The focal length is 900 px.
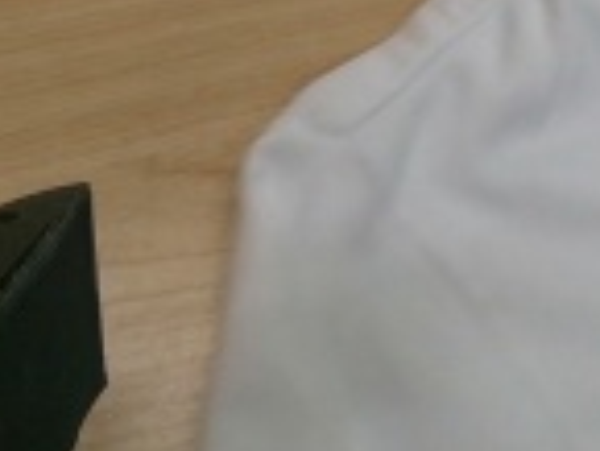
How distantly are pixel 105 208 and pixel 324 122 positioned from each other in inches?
1.58

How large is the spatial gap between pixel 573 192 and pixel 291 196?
0.051 m

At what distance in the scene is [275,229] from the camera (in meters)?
0.146

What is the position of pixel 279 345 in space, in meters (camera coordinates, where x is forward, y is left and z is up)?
(0.138, 0.003, -0.018)

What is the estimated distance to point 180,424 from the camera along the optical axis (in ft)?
0.429

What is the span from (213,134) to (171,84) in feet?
0.039

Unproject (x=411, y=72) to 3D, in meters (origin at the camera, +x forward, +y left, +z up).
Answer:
(0.163, -0.021, 0.028)

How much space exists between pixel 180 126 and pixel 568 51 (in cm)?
7.7

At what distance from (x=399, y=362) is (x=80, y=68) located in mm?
72

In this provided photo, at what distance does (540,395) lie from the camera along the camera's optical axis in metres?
0.140

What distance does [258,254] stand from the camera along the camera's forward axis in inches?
5.65

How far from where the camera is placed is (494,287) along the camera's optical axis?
0.483ft

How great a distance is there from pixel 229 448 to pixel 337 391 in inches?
0.71

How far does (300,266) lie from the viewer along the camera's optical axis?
144mm

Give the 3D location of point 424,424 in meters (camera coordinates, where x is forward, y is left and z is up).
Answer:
(0.136, -0.019, -0.030)

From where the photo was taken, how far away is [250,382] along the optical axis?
135 millimetres

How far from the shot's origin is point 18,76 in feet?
0.496

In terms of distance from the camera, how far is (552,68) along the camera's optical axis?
6.64 inches
